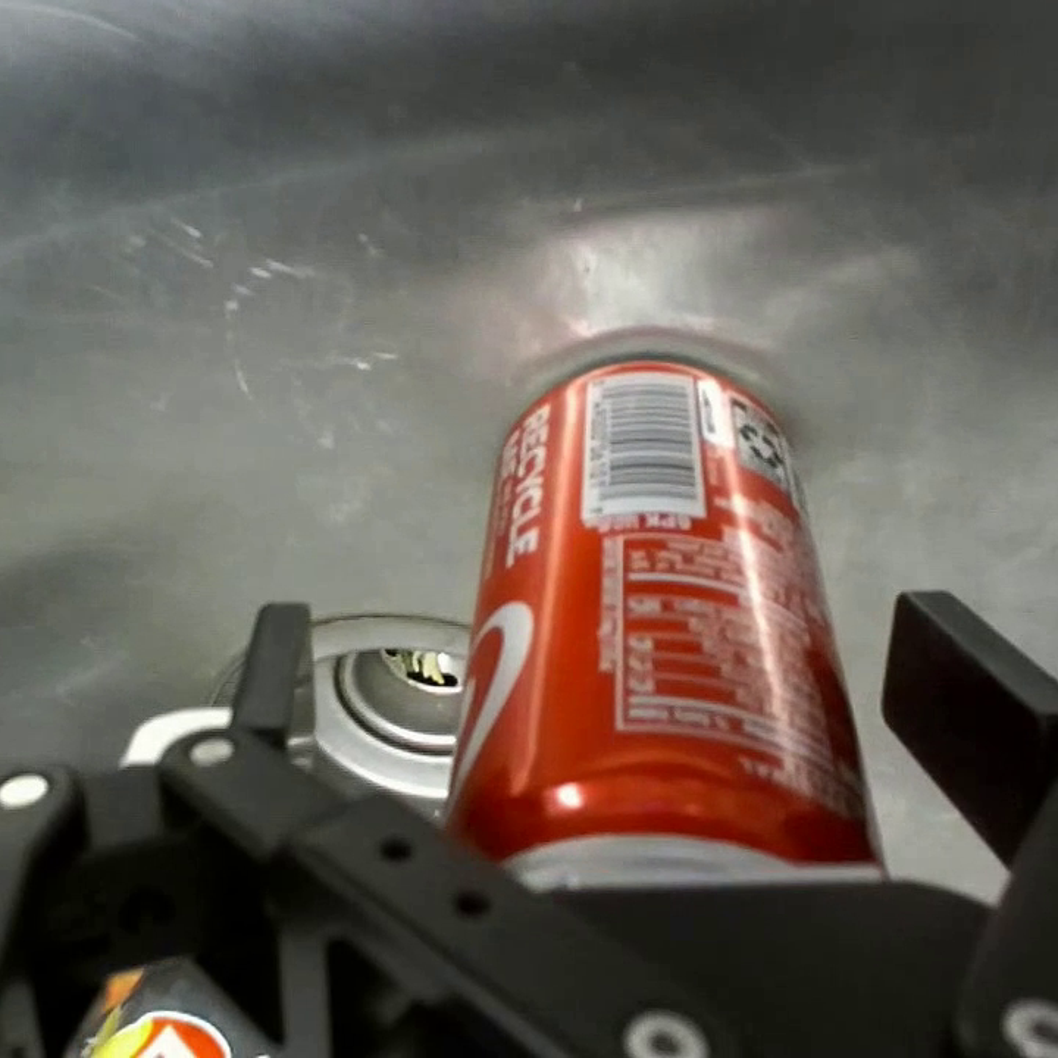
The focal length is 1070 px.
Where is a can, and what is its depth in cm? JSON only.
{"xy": [659, 769], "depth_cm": 12.5}
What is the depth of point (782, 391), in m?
0.198
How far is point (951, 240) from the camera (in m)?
0.175
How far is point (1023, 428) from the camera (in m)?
0.195
